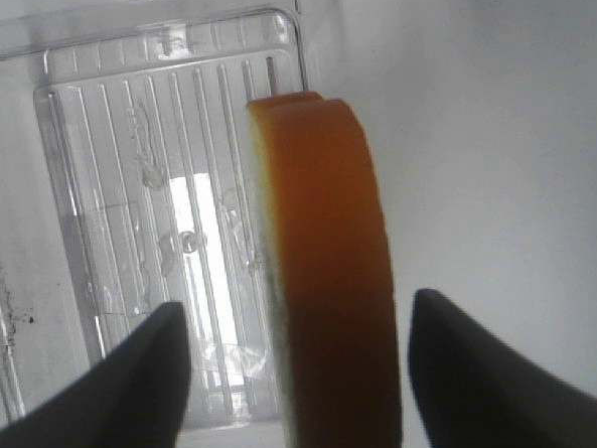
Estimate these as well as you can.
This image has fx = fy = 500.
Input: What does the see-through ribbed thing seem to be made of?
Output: It seems to be made of clear plastic.
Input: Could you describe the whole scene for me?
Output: A brown-topped item with pale sides, which looks like a piece of bread, stands out in the middle of the view. Behind it is a clear, ribbed tray on a plain pale grey surface. Two dark, blurry shapes, probably gripper fingers, come in from the bottom corners.
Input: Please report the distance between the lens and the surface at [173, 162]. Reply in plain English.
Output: Roughly 22.8 centimeters.
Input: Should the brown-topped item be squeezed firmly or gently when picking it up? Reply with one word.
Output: Gently
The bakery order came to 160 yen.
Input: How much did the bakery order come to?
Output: 160 yen
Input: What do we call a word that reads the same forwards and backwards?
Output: A word that reads the same both ways is called a palindrome.
